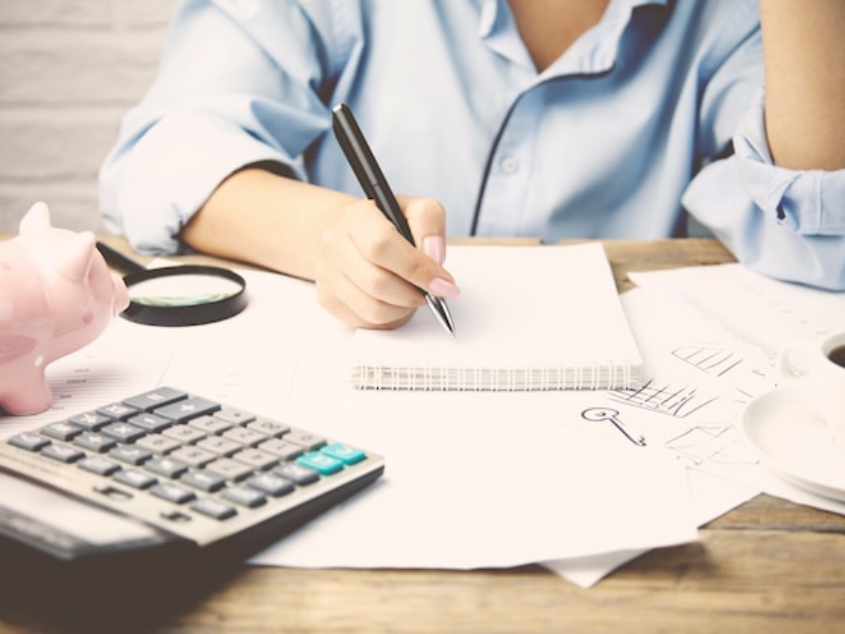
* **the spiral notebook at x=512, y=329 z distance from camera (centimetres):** 86
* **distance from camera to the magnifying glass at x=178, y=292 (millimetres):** 938
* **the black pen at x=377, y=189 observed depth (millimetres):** 870
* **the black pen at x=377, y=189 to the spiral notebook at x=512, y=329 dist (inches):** 5
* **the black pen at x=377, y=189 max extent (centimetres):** 15
